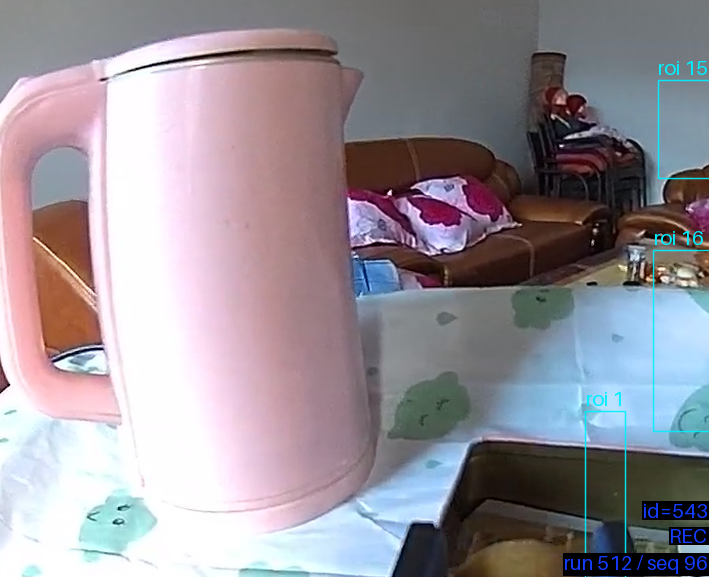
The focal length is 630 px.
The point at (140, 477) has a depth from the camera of 12.1 in.
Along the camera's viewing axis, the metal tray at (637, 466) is 9.8 in out.
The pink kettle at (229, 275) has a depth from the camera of 10.6 in.
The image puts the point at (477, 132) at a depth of 160.3 in.
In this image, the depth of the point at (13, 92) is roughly 9.7 in.
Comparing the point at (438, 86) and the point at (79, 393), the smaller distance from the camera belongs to the point at (79, 393).
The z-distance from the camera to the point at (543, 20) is 175.2 in.
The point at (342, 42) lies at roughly 125.1 in from the camera.
